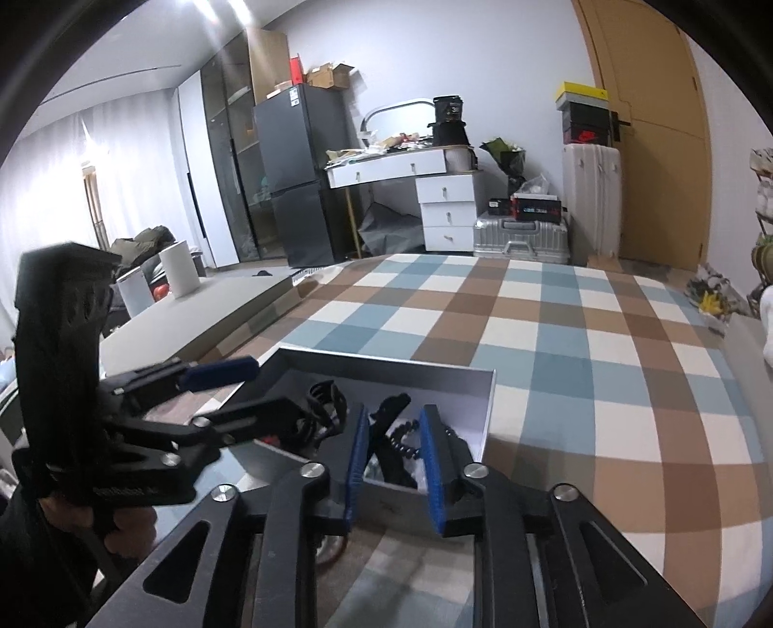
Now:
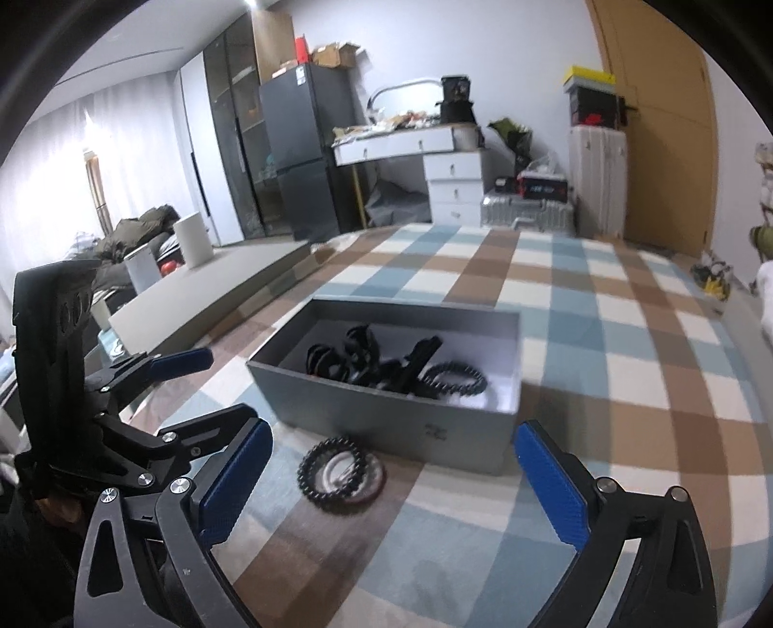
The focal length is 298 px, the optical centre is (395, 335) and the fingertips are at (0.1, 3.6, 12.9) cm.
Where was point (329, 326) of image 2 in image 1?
[297, 377]
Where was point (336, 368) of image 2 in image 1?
[302, 423]
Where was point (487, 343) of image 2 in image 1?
[459, 402]
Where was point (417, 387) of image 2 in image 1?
[382, 448]
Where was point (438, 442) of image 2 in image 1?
[395, 515]
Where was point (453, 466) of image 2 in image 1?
[414, 533]
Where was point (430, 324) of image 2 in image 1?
[399, 380]
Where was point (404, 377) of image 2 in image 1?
[370, 436]
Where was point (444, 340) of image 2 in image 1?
[413, 397]
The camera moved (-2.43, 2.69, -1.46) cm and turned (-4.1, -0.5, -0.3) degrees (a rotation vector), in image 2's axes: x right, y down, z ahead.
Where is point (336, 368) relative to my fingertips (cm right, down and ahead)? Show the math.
In image 1: (302, 423)
Lens distortion: too large to triangulate
Depth ≈ 23.8 cm
Right of the camera = (x - centre x) × depth / focal length = (336 - 395) × 23.8 / 298 = -4.7 cm
Down from the camera = (y - centre y) × depth / focal length = (368 - 335) × 23.8 / 298 = 2.6 cm
From the fingertips = (right, down, depth) - fingertips = (-4.7, 2.6, 23.8) - (0.1, 3.6, 12.9) = (-4.8, -1.0, 10.9) cm
Between the fingers? no
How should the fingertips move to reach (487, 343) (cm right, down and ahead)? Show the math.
In image 1: (459, 402)
Lens distortion: small
Without the rotation = (459, 402) rotated by (4.1, 0.5, 0.3) degrees = (461, 380)
Shift in y = 380 - 343 = 37 px
Pixels from centre = 380 - 335 = 45 px
Depth = (focal length × move down - pixels from centre × move ahead) / shift = (298 × 2.69 - 45 × (-1.46)) / 37 = (801.62 - (-65.7)) / 37 = 867.32 / 37 = 23.4 cm
Right of the camera ≈ 7.5 cm
Down from the camera ≈ 0.6 cm
From the fingertips = (right, down, depth) - fingertips = (7.5, 0.6, 23.4) - (0.1, 3.6, 12.9) = (7.4, -3.0, 10.5) cm
Between the fingers? no
